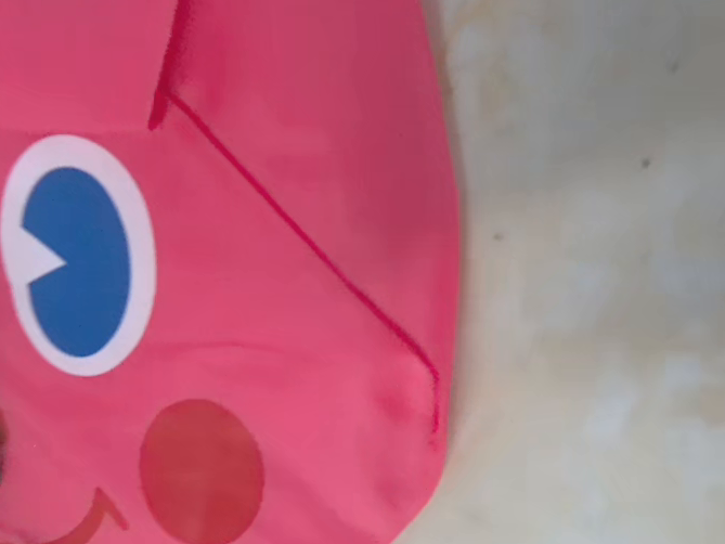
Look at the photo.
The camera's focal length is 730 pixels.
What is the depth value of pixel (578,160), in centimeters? 14.0
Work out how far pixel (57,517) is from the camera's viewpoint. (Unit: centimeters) 20.5
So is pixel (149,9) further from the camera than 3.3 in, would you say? Yes.
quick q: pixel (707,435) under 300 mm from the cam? Yes.
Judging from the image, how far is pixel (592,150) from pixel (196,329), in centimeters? 9.5
